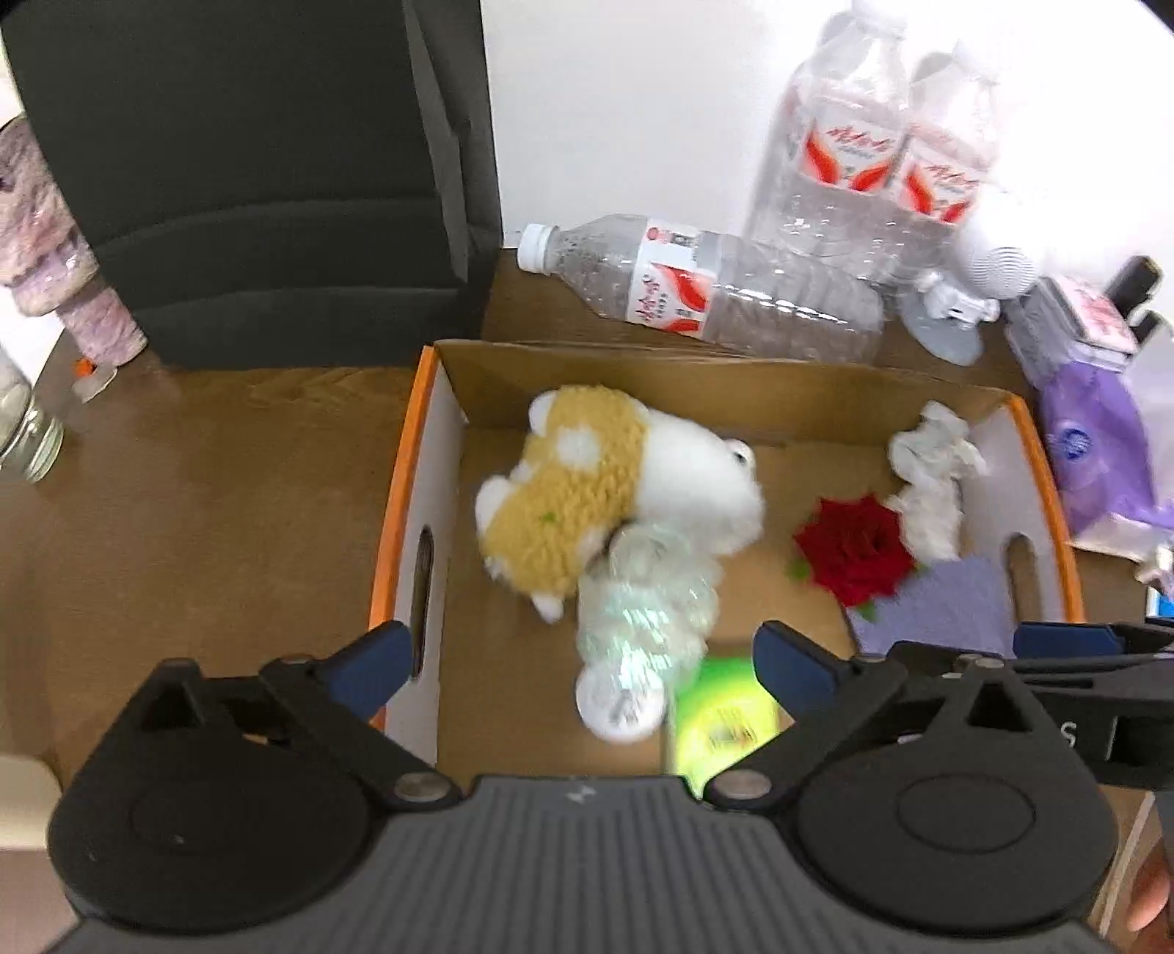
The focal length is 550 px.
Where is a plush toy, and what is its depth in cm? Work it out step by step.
Location: (601, 461)
Opposite edges: (478, 534), (723, 440)
Size in pixels = √((723 − 478)² + (534 − 440)²) = 262 px
True size ≈ 12.2 cm
Depth = focal length × true size / size in pixels = 550 × 12.2 / 262 = 25.6 cm
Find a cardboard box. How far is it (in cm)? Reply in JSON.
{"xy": [817, 425], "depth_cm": 29.3}
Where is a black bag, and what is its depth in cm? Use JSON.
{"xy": [279, 177], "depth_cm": 19.9}
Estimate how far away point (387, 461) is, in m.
0.30
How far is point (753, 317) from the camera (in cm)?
29.3
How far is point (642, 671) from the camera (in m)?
0.21
